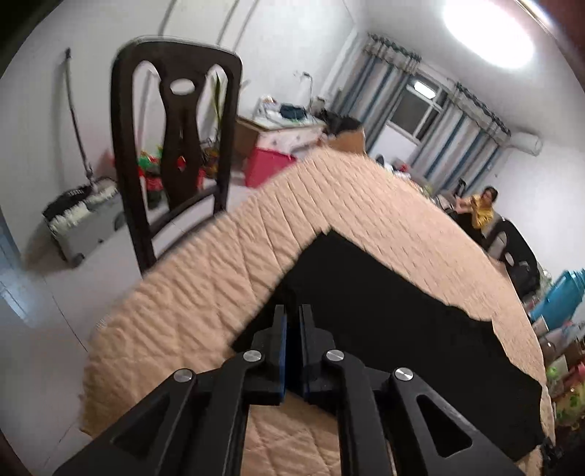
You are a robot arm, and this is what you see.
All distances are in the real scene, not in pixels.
The segment joining point (240, 170) and point (398, 361) has a length of 1.86 meters.
Of point (408, 75) and point (240, 111), the one farther from the camera is point (408, 75).
For point (409, 121) versus point (398, 361), closer to the camera is point (398, 361).
Of point (240, 170) and point (351, 97), the one with the larger depth is point (351, 97).
The distance between the lens and point (249, 345) is 0.13 meters.
